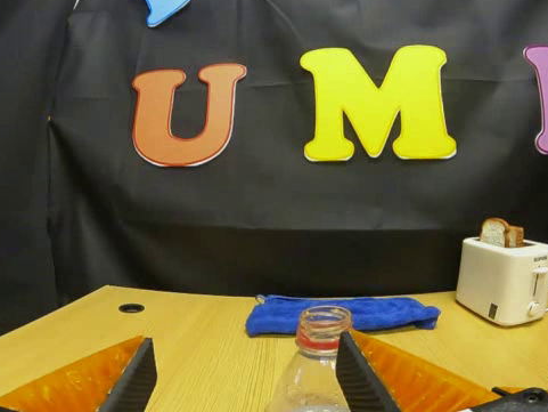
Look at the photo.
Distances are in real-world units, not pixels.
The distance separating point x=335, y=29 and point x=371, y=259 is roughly 607 millimeters.
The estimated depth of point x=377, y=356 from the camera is 127 millimeters.
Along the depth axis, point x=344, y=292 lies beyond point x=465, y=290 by 130 millimeters.
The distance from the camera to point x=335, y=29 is 765 millimeters.
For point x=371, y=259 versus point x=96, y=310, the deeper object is point x=371, y=259.
